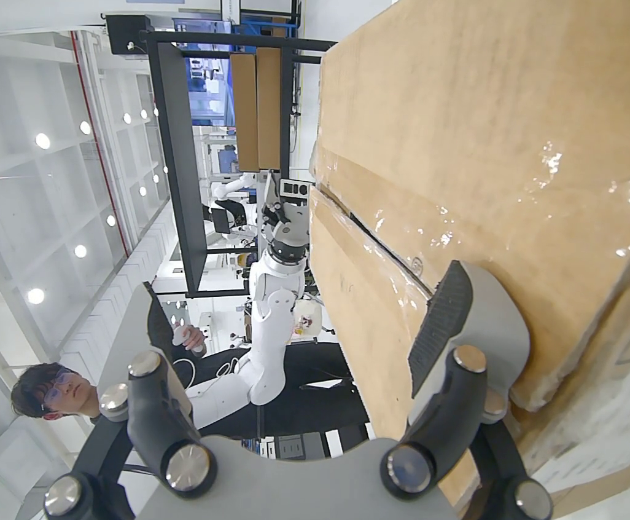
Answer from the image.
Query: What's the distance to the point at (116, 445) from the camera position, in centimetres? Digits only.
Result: 7
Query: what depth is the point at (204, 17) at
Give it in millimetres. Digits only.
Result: 3129
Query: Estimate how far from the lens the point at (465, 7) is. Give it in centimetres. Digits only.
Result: 9
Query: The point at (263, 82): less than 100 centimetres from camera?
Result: Yes
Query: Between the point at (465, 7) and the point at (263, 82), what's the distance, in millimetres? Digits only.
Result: 769
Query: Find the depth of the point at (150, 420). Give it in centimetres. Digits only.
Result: 6
